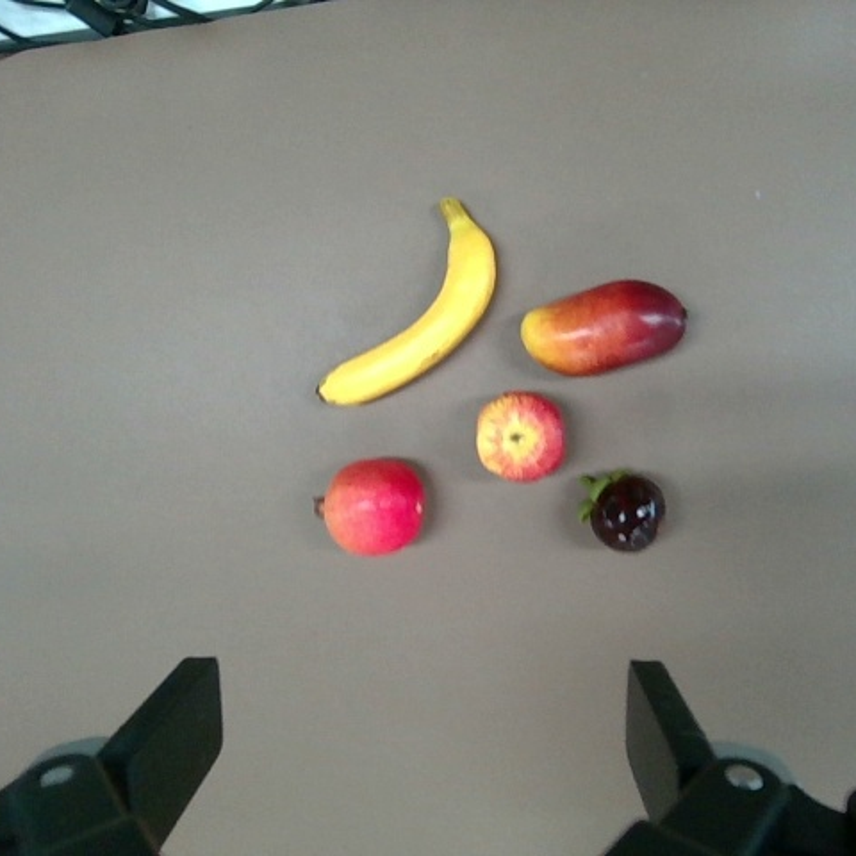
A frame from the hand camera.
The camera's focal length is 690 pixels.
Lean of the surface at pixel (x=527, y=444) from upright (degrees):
87
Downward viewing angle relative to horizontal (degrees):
80
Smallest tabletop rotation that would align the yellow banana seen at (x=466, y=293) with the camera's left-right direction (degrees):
57
